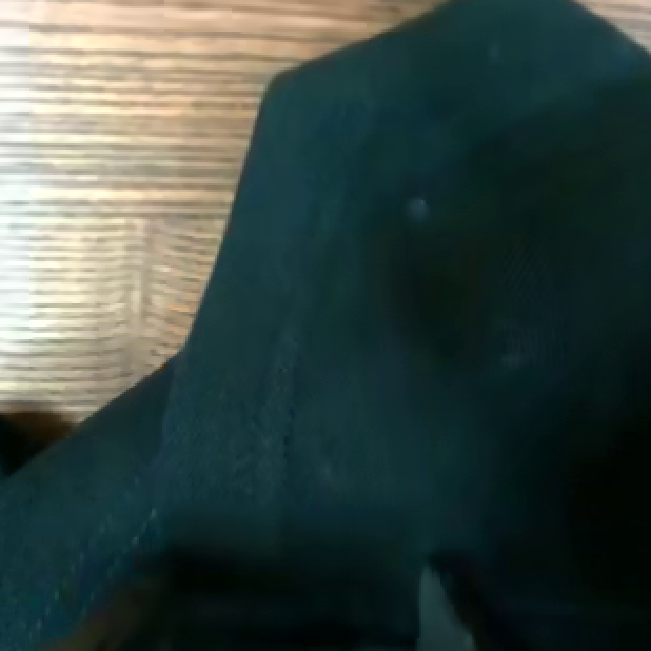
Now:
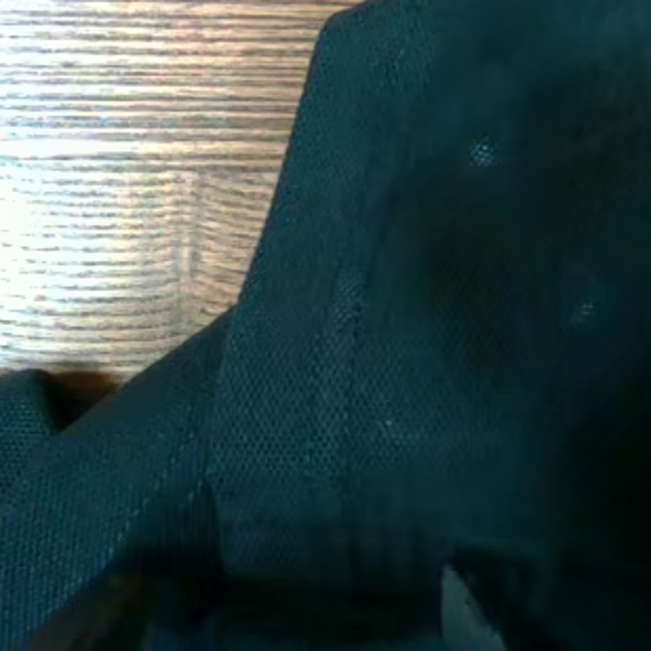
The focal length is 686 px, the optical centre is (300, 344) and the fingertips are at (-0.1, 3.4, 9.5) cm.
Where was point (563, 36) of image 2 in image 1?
[498, 97]
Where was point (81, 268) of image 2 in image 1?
[32, 310]
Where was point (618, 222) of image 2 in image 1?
[548, 272]
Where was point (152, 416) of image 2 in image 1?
[99, 459]
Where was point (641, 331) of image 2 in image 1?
[570, 375]
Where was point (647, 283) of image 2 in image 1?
[576, 329]
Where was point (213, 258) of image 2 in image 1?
[164, 301]
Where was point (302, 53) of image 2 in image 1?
[250, 107]
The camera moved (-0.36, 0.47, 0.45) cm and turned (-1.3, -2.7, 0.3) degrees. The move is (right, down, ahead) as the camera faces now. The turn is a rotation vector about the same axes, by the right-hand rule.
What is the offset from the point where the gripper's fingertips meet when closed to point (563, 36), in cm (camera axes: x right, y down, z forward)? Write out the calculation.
Match in image 1: (498, 97)
Lens distortion: small
With the camera's turn undone = (498, 97) rotated by (1.3, 2.7, -0.3) degrees = (534, 74)
Parallax in y = 74 - 36 = 38 px
Pixels from centre = 74 - 344 = -270 px
Depth = (focal length · move down - pixels from centre · move ahead) / parallax = (686 · 0.47 - (-270) · 0.45) / 38 = (322.42 - (-121.5)) / 38 = 443.92 / 38 = 11.7 cm
Right of the camera = (x - centre x) · depth / focal length = (563 - 300) · 11.7 / 686 = 4.5 cm
Down from the camera = (y - centre y) · depth / focal length = (36 - 344) · 11.7 / 686 = -5.3 cm
From the fingertips = (right, down, depth) - fingertips = (4.5, -5.3, 11.7) - (-0.1, 3.4, 9.5) = (4.6, -8.7, 2.2) cm
Would the fingertips close on that exact spot? no
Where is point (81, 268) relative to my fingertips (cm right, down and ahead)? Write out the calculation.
Match in image 1: (32, 310)
Lens distortion: small
With the camera's turn undone = (32, 310) rotated by (1.3, 2.7, -0.3) degrees = (68, 296)
Parallax in y = 296 - 268 = 28 px
Pixels from centre = 296 - 344 = -48 px
Depth = (focal length · move down - pixels from centre · move ahead) / parallax = (686 · 0.47 - (-48) · 0.45) / 28 = (322.42 - (-21.6)) / 28 = 344.02 / 28 = 12.3 cm
Right of the camera = (x - centre x) · depth / focal length = (81 - 300) · 12.3 / 686 = -3.9 cm
Down from the camera = (y - centre y) · depth / focal length = (268 - 344) · 12.3 / 686 = -1.4 cm
From the fingertips = (right, down, depth) - fingertips = (-3.9, -1.4, 12.3) - (-0.1, 3.4, 9.5) = (-3.8, -4.8, 2.8) cm
Would the fingertips close on that exact spot? no
